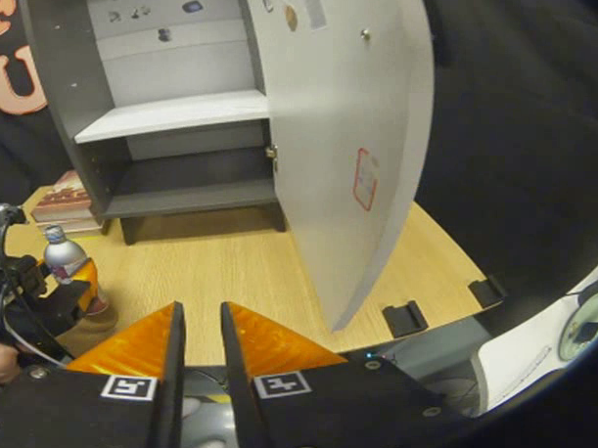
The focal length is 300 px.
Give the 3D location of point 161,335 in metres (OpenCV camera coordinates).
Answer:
(-0.053, 0.054, 0.106)

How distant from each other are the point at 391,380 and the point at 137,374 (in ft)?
0.272

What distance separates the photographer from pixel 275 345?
0.355 ft

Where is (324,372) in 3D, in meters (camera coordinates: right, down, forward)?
(0.013, 0.053, 0.083)

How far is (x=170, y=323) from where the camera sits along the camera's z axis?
117 millimetres

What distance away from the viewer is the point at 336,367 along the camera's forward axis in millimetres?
86

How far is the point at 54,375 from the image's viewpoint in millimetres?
53

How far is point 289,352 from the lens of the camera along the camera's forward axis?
4.06 inches

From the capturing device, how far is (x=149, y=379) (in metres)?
0.068

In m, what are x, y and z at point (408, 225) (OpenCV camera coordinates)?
(0.277, 0.009, 0.682)

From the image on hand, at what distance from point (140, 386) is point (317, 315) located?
45.9 cm

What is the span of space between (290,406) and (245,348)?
4.4 centimetres

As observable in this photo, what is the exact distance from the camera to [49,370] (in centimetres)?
5.4

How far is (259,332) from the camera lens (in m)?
0.119

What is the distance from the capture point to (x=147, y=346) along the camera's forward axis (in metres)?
0.094
